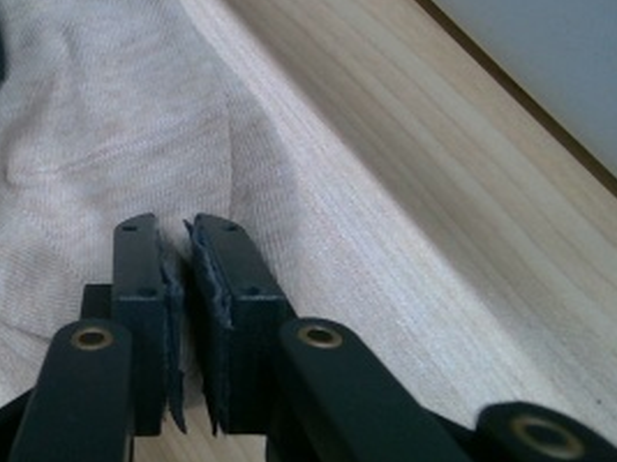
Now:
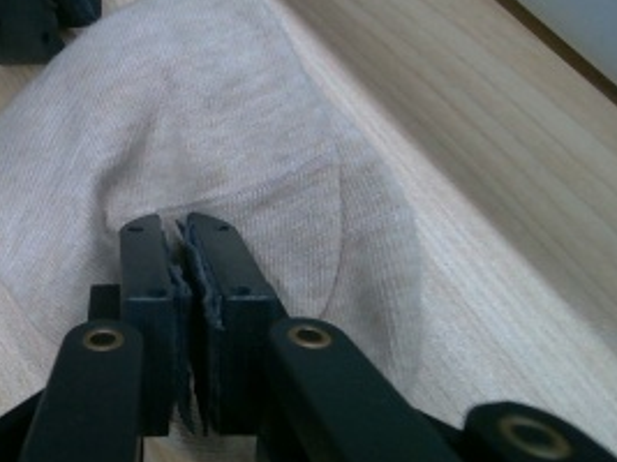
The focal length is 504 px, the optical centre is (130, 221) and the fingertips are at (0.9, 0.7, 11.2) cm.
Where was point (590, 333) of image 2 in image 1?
[476, 300]
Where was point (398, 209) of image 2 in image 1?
[280, 164]
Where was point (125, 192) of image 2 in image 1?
[29, 149]
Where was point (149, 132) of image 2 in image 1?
[51, 91]
